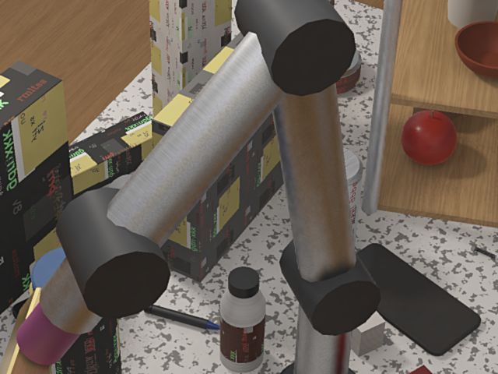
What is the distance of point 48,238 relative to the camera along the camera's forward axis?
138.3 centimetres

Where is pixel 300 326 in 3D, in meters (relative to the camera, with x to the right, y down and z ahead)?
(0.046, 0.125, 1.180)

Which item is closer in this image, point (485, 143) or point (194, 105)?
point (194, 105)

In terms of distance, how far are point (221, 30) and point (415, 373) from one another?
0.477m

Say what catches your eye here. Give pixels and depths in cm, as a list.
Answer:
- bottle (242, 322): 126.2 cm
- pen (181, 317): 135.3 cm

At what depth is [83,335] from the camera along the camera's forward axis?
1.203m

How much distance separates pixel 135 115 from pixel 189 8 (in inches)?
6.44

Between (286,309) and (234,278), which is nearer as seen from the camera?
(234,278)

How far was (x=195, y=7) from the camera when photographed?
4.771 ft

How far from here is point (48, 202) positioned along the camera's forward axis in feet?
4.448

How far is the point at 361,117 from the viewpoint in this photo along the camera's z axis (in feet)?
5.298

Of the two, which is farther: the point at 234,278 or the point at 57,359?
the point at 234,278

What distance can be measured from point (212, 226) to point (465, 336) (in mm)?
284

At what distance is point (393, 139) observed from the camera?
157.2 centimetres

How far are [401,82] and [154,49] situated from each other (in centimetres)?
30.6

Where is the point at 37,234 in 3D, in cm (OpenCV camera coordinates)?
(-21.8, 4.9, 136.2)

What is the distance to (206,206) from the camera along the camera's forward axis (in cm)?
134.0

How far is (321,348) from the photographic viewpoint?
117.8 centimetres
